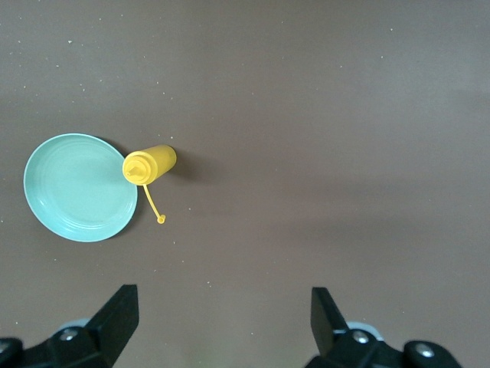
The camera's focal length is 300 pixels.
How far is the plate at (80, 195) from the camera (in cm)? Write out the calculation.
True size ≈ 19.8 cm
Edges: (56, 136), (102, 239)
Size in pixels = √((102 − 56)² + (239 − 136)²) = 113 px
Distance from the camera = focal length × true size ÷ size in pixels = 300 × 19.8 ÷ 113 = 52.6 cm
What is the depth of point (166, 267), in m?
0.587
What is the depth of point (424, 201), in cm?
57.1
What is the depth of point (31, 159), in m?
0.506
